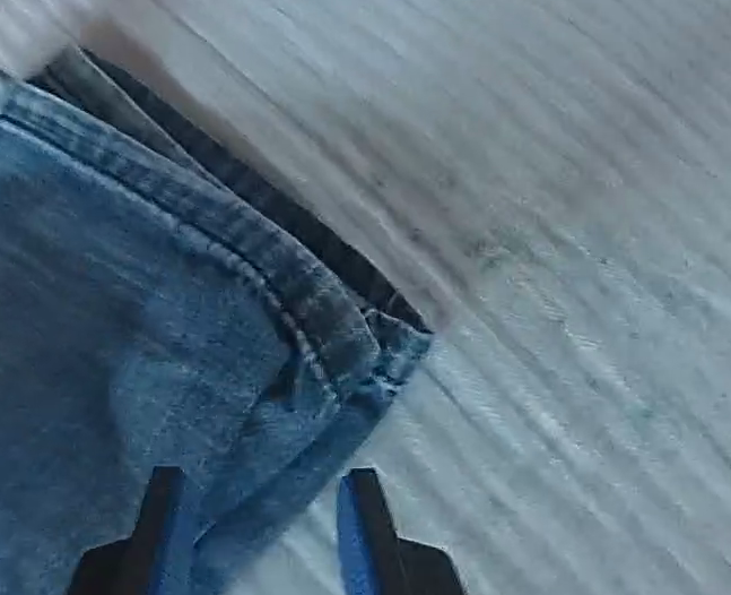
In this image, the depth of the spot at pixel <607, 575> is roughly 13 cm.
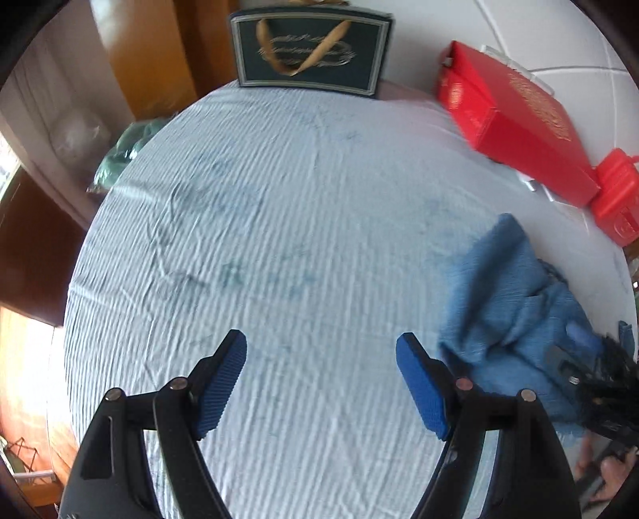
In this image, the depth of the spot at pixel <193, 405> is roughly 6 cm.
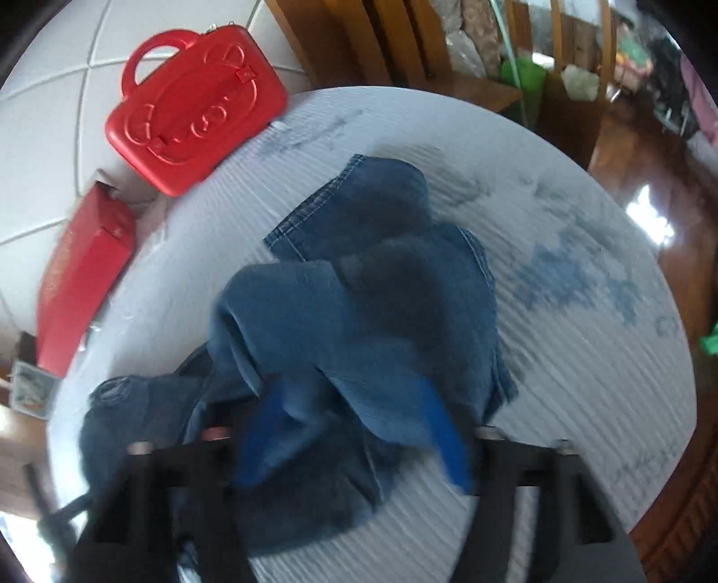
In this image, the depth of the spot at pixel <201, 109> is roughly 32 cm.
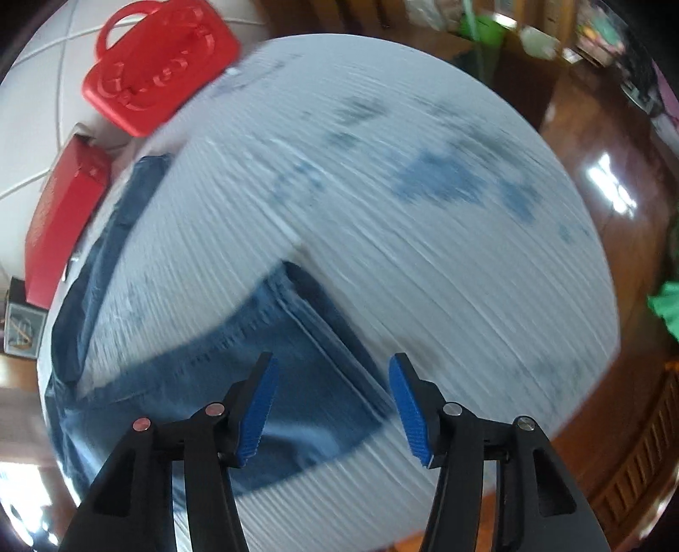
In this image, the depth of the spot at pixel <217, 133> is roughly 31 cm.
